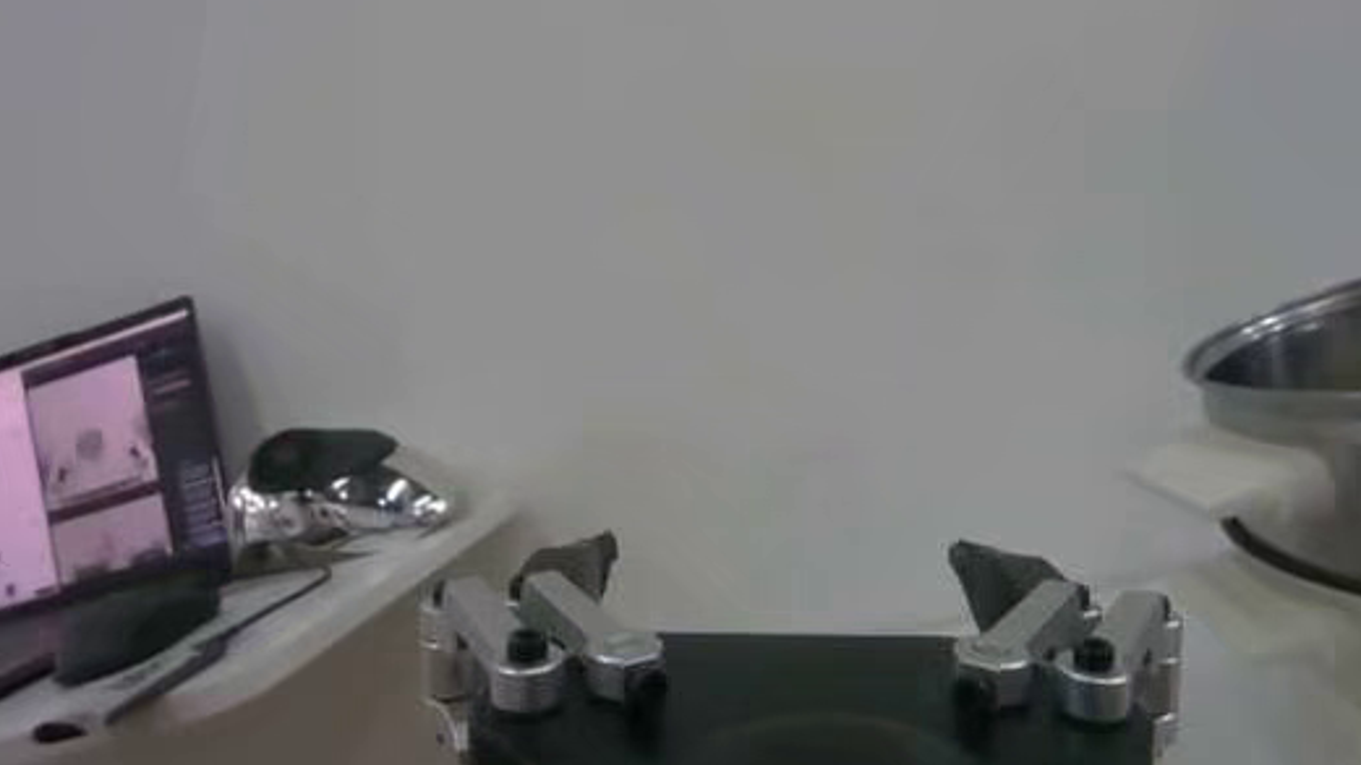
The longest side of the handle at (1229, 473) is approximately 7 cm.
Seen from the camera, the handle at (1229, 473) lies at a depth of 32 cm.
